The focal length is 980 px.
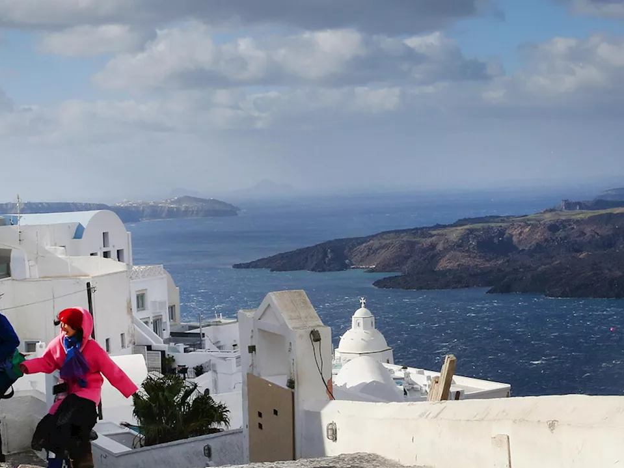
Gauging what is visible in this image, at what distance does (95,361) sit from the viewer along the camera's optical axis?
6.30 metres

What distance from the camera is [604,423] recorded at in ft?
16.9

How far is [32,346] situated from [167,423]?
50.5ft

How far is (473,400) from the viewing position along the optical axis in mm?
6742

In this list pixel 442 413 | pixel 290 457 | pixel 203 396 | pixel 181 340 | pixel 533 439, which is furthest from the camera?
pixel 181 340

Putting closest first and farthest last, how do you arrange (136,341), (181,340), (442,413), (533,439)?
(533,439) → (442,413) → (136,341) → (181,340)

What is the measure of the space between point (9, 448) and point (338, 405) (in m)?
7.41

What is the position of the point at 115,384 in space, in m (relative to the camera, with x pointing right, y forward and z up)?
(-1.28, 6.34, -0.98)

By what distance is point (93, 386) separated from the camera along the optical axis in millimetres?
6332

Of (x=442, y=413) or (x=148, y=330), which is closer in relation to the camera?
(x=442, y=413)

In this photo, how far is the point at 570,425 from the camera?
17.7 ft

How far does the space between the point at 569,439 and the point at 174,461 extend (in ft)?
31.3

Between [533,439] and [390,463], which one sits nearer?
[533,439]

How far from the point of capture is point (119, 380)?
6338 millimetres

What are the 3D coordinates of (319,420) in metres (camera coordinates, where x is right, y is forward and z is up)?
(0.07, 9.35, -1.78)

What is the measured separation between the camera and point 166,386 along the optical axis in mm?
16351

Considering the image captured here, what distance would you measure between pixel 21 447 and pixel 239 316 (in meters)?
5.46

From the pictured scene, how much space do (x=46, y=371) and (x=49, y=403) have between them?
1011 centimetres

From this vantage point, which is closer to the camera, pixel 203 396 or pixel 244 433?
pixel 244 433

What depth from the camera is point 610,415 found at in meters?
5.19

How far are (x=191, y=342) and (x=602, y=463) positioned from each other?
1483 inches

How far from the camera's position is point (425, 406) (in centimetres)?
719

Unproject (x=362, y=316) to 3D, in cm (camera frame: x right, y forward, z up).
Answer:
(241, 4651, -393)
